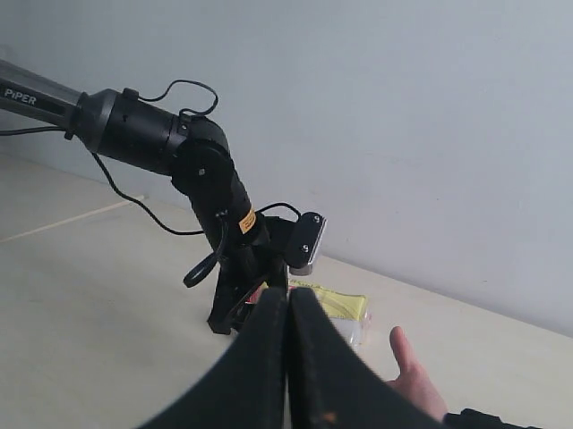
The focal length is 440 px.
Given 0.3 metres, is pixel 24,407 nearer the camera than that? Nope.
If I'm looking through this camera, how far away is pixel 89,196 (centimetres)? 117.2 centimetres.
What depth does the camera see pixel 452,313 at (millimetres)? 736 millimetres.
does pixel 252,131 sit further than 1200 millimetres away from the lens Nope.
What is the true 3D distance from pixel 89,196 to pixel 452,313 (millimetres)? 927 millimetres.
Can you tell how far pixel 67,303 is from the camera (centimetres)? 71.7 centimetres.
